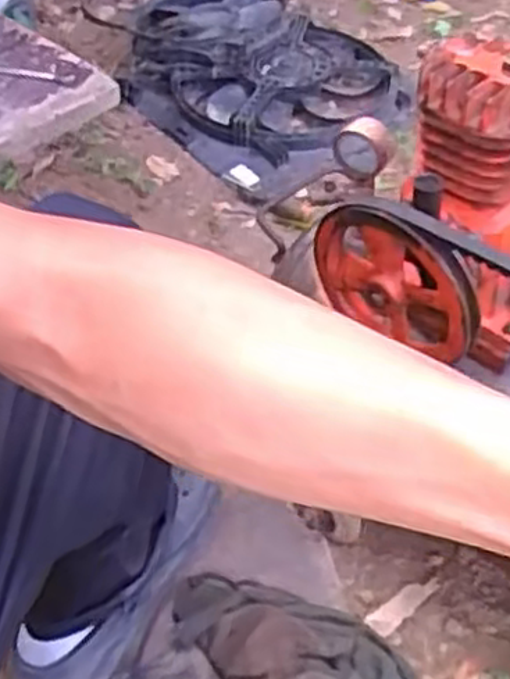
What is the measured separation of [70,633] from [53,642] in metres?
0.018

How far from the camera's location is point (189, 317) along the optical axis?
0.320m

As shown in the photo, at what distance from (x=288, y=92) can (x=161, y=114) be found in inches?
9.21

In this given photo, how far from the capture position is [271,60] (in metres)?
1.599

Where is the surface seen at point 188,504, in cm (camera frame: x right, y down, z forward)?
(-7.0, 16.7, 99.6)

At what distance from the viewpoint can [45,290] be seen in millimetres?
326

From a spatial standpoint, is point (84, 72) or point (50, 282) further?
point (84, 72)

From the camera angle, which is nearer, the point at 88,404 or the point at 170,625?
the point at 88,404

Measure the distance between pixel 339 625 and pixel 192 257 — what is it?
2.195ft

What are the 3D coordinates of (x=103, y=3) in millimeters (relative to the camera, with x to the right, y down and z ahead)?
(-329, -727, 1912)

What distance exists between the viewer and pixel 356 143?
84.6cm

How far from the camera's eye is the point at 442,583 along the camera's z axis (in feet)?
3.292

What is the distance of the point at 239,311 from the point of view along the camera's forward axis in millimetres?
315

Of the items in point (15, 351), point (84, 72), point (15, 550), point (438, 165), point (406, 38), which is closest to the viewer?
point (15, 351)

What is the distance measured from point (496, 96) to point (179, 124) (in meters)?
0.973

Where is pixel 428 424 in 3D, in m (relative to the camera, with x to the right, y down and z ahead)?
(0.053, 0.025, 0.293)

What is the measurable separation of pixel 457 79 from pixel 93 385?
46.2 cm

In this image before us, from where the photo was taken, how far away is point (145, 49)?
164.0cm

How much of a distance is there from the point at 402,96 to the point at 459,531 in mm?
1387

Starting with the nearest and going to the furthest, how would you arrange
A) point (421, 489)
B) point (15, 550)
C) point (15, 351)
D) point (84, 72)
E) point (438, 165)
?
point (421, 489), point (15, 351), point (15, 550), point (438, 165), point (84, 72)

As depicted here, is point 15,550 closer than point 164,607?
Yes

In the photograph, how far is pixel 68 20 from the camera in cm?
186.6

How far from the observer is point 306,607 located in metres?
0.947
